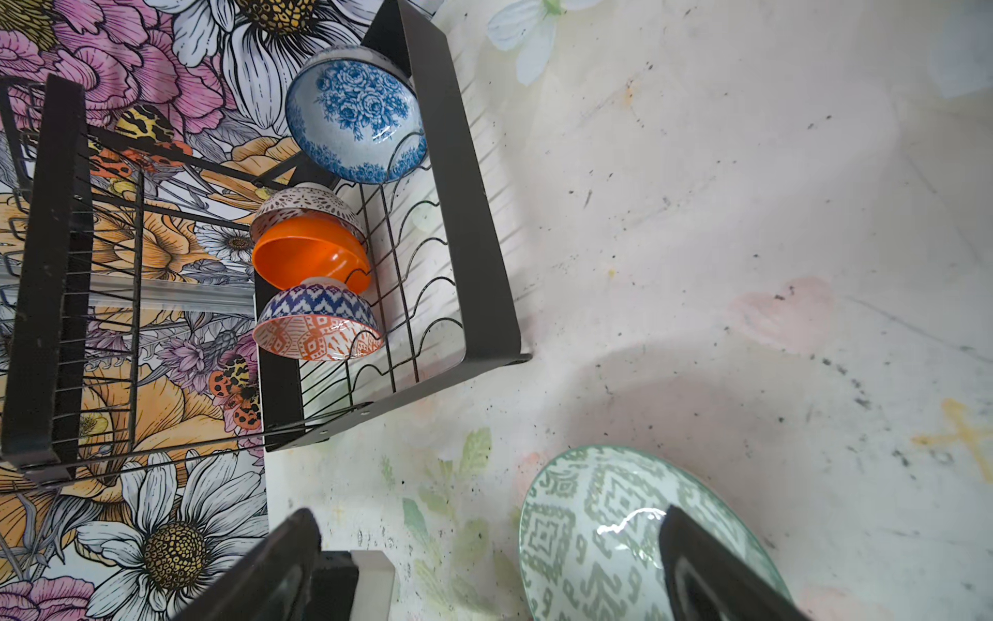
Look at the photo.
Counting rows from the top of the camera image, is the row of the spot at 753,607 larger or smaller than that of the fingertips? Larger
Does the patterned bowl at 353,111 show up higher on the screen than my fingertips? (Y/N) Y
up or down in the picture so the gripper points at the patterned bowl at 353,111 Up
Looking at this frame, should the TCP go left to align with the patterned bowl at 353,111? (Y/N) Y
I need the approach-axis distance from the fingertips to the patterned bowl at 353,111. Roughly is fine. 13 inches
